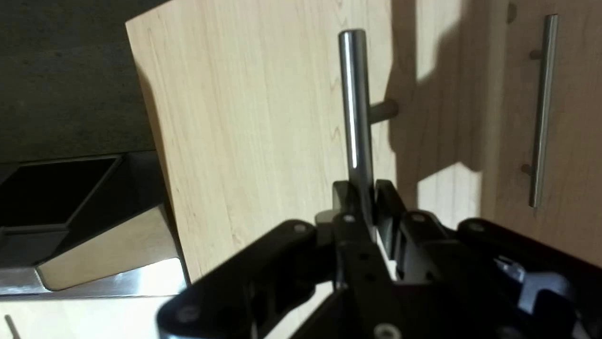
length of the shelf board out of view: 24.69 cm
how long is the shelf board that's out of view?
24.69 cm

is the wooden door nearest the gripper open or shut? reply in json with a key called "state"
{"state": "open"}

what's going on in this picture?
a black robot gripper is at a metal bar on a pale wooden cupboard door, with another door to the right and a dark space to the left.

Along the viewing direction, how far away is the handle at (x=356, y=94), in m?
Maybe 0.154 m.

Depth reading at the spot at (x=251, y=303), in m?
I'd say 0.090 m.

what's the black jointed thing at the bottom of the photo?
it's a gripper, likely the one the camera is mounted on.

